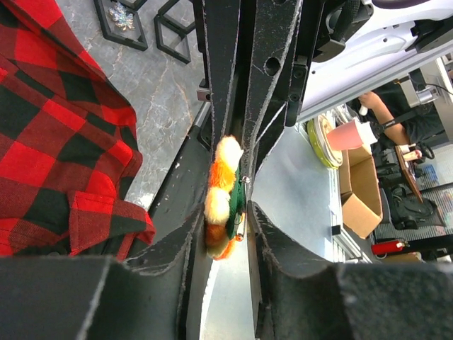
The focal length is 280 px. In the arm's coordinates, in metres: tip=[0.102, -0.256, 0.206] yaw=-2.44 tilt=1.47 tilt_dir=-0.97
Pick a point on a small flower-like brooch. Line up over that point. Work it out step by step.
Small flower-like brooch: at (123, 20)
Where the gripper would land: (78, 264)
Offset right in the picture ≈ -0.040 m (measured parallel to the ground, though from here the point appears right of the landing spot)
Offset up in the picture ≈ 0.340 m
Picture right, in the arm's axes = (cos(yaw), sin(yaw)) = (cos(-2.44), sin(-2.44)) = (-0.764, -0.645)
Picture up, in the arm's axes = (-sin(yaw), cos(yaw)) = (0.645, -0.764)
Move = offset right · picture right + offset up · picture up = -0.040 · (-0.764, -0.645) + 0.340 · (0.645, -0.764) = (0.250, -0.234) m
Goal = tip + move = (0.102, -0.256) + (0.250, -0.234) = (0.352, -0.490) m
Distance to move = √(0.250² + (-0.234)²) = 0.342 m
Lined up before moving (within 0.02 m)? 0.342 ≥ 0.02, so no
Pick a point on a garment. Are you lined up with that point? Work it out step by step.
Garment: at (71, 157)
Where the gripper would land: (78, 264)
Offset right in the picture ≈ -0.040 m
Offset up in the picture ≈ 0.099 m
Picture right, in the arm's axes = (cos(yaw), sin(yaw)) = (cos(-2.44), sin(-2.44)) = (-0.764, -0.645)
Picture up, in the arm's axes = (-sin(yaw), cos(yaw)) = (0.645, -0.764)
Move = offset right · picture right + offset up · picture up = -0.040 · (-0.764, -0.645) + 0.099 · (0.645, -0.764) = (0.094, -0.050) m
Goal = tip + move = (0.102, -0.256) + (0.094, -0.050) = (0.196, -0.306) m
Distance to move = √(0.094² + (-0.050)²) = 0.106 m
Lined up (within 0.02 m)? 0.106 ≥ 0.02, so no
